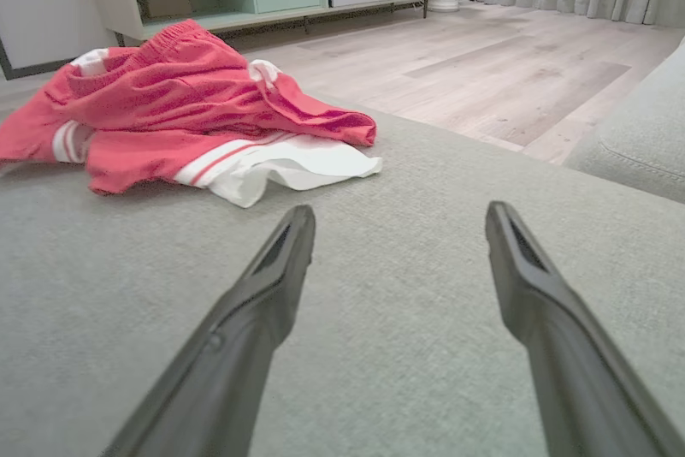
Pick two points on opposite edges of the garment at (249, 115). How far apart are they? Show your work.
True size: about 28.8 cm
Edges: (33, 96), (375, 127)
Size in pixels = sqrt((375 - 33)^2 + (127 - 96)^2) = 343 px
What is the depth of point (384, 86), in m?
1.713
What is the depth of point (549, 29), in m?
2.813
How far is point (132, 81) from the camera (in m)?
0.300
